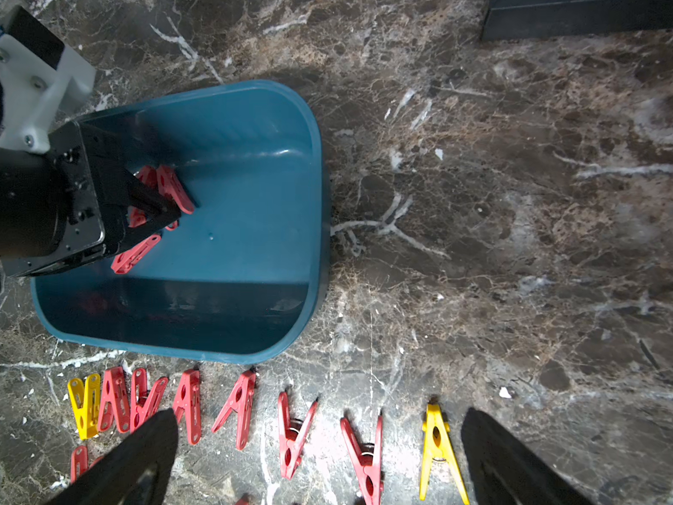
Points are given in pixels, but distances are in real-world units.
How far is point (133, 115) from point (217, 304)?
0.151 meters

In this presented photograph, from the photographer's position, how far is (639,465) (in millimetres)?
175

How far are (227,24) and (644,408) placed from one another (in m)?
0.414

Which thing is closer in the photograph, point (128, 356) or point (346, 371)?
point (346, 371)

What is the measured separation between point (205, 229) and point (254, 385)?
0.135 metres

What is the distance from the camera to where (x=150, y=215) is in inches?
8.89

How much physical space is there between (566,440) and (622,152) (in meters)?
0.170

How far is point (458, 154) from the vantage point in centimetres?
21.4

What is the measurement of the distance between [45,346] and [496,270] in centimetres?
44.7

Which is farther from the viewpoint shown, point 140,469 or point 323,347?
point 323,347

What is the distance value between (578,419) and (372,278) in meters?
0.148

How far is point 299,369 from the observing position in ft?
0.741

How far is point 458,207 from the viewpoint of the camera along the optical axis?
0.210 metres

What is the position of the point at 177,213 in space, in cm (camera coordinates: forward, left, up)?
(24.7, 14.2, 3.2)

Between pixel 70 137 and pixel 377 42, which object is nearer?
pixel 70 137

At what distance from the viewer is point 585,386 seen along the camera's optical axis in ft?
0.605

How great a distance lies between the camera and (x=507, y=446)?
77mm

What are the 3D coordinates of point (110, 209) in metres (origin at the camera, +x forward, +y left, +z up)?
(0.160, 0.133, 0.023)

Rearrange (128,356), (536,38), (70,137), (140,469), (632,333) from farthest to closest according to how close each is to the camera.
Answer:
(128,356), (536,38), (632,333), (70,137), (140,469)

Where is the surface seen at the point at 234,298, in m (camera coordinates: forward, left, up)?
(0.240, 0.089, -0.037)

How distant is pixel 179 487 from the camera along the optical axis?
241 mm

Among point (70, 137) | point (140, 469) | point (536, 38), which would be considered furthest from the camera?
point (536, 38)

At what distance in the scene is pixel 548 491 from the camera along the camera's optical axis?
6.4cm
